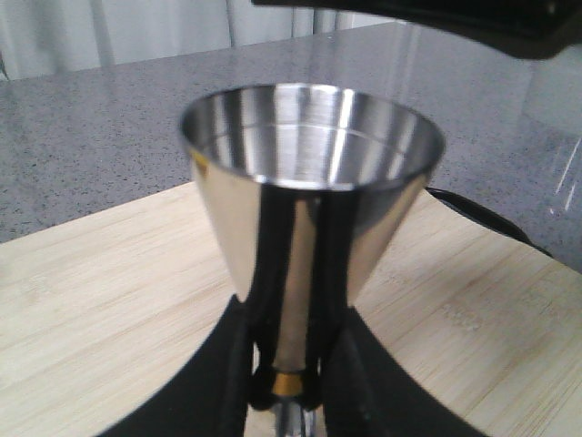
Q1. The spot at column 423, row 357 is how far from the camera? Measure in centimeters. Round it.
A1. About 21 centimeters from the camera.

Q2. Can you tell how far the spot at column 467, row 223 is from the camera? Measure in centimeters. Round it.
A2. Approximately 29 centimeters.

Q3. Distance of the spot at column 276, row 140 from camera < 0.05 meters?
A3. No.

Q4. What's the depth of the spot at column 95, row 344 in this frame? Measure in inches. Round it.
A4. 8 inches or so.

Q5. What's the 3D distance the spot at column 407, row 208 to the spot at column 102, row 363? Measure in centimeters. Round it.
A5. roughly 17 centimeters

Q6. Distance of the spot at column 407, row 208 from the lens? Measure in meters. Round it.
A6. About 0.08 meters from the camera.

